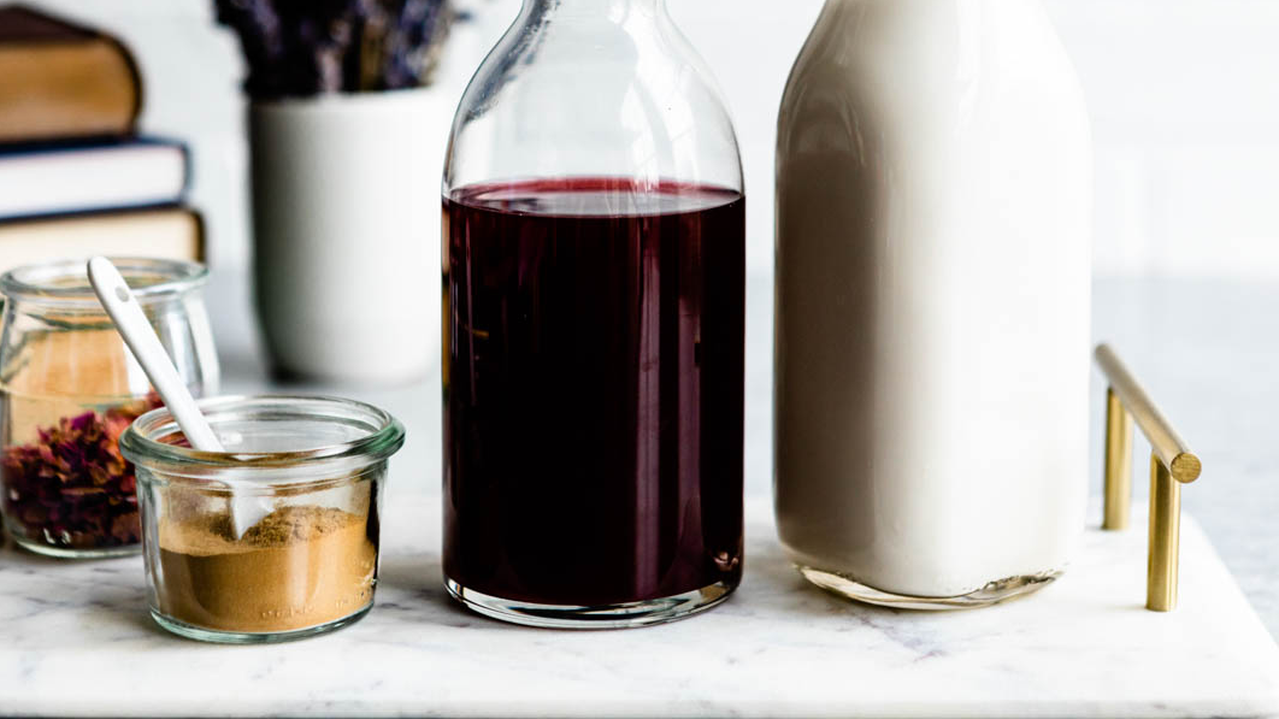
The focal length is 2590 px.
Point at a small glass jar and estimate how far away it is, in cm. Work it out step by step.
Position in the image: (82, 400)
Edges: (36, 550), (125, 258)
Apparent span = √((125 - 36)² + (550 - 258)²) = 305 px
Actual span ≈ 7.7 cm
Depth = focal length × actual span / apparent span = 2590 × 7.7 / 305 = 65.4 cm
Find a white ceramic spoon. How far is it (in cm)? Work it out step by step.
Position in the image: (166, 378)
Edges: (94, 257), (253, 523)
Apparent span = √((253 - 94)² + (523 - 257)²) = 310 px
Actual span ≈ 7.1 cm
Depth = focal length × actual span / apparent span = 2590 × 7.1 / 310 = 59.3 cm
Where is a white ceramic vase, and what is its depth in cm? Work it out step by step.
Position in the image: (348, 233)
Edges: (348, 94), (348, 379)
Apparent span = 379 - 94 = 285 px
Actual span ≈ 9.5 cm
Depth = focal length × actual span / apparent span = 2590 × 9.5 / 285 = 86.3 cm
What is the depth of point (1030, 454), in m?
0.587
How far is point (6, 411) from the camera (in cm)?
65.3
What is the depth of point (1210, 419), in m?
0.824
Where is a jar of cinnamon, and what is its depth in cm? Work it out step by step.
Position in the image: (261, 514)
Edges: (146, 593), (400, 428)
Apparent span = √((400 - 146)² + (593 - 428)²) = 303 px
Actual span ≈ 6.8 cm
Depth = focal length × actual span / apparent span = 2590 × 6.8 / 303 = 58.1 cm
